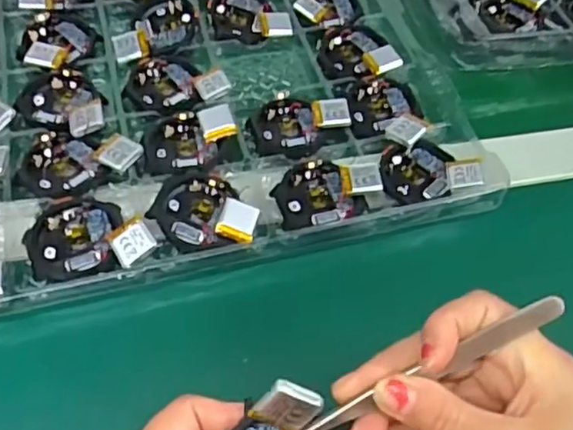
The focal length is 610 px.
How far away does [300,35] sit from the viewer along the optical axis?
1.486ft

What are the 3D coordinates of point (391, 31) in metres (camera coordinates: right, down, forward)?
(0.080, -0.139, 0.462)

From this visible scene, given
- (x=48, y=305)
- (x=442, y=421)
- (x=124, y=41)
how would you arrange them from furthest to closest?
(x=124, y=41) → (x=48, y=305) → (x=442, y=421)

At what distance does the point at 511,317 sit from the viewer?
0.234m

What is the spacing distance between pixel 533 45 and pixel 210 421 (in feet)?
1.196

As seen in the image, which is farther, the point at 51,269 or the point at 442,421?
the point at 51,269

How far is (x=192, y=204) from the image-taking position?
35.9 centimetres

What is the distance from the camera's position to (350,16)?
1.551 ft

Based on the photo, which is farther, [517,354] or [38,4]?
[38,4]

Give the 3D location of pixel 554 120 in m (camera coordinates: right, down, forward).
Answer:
(0.224, -0.079, 0.508)

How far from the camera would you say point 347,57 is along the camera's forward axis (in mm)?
452

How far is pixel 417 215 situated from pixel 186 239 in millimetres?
141

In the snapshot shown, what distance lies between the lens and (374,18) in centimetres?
46.9

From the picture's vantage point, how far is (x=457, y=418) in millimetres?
222

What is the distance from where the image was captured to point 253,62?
449mm

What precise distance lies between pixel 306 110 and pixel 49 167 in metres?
0.166

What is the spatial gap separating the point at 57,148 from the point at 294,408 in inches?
9.21

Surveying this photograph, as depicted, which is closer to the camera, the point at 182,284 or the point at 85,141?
the point at 182,284

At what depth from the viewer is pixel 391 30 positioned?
1.517ft

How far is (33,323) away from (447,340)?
21.4 centimetres

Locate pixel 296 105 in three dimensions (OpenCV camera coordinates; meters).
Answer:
(0.007, -0.074, 0.414)

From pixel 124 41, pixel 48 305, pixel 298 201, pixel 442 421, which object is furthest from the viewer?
pixel 124 41

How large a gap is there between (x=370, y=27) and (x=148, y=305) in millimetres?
272
